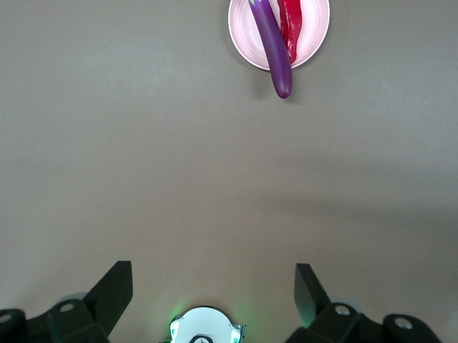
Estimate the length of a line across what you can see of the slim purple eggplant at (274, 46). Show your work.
Real size ~ 3.7 cm
Edges: (265, 49), (284, 43)
Size in the image = sqrt((284 - 265)**2 + (49 - 43)**2) = 20 px
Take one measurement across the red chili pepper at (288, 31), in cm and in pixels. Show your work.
Real size ~ 3.6 cm
Edges: (281, 32), (300, 30)
Size in the image = sqrt((300 - 281)**2 + (32 - 30)**2) = 19 px
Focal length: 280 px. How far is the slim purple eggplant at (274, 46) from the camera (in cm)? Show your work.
Depth = focal length * real size / size in the image = 280 * 3.7 / 20 = 51.8 cm
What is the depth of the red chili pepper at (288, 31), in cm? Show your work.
Depth = focal length * real size / size in the image = 280 * 3.6 / 19 = 53.1 cm
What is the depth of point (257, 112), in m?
0.611
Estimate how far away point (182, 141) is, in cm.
63.4
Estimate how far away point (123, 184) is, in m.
0.666
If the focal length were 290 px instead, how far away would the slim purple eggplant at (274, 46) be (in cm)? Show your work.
Depth = focal length * real size / size in the image = 290 * 3.7 / 20 = 53.6 cm
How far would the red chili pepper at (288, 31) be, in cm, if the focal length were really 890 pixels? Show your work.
Depth = focal length * real size / size in the image = 890 * 3.6 / 19 = 168.6 cm
